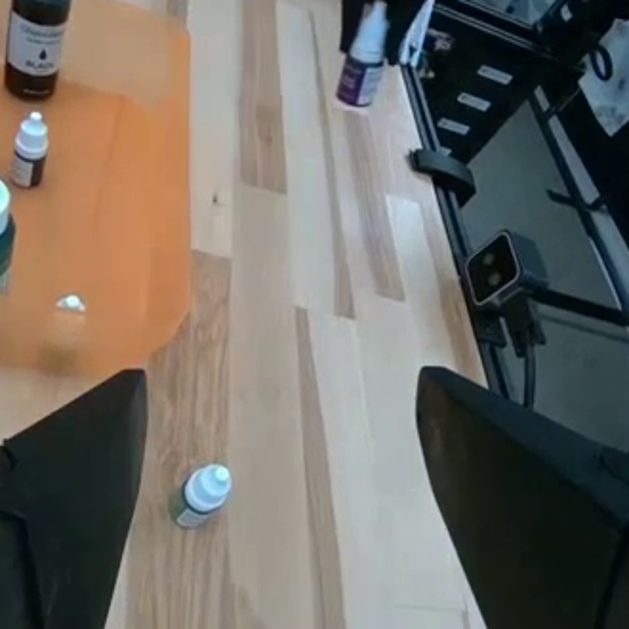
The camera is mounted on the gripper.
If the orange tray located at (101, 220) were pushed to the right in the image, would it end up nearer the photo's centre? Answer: yes
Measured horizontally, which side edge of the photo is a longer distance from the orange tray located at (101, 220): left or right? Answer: right
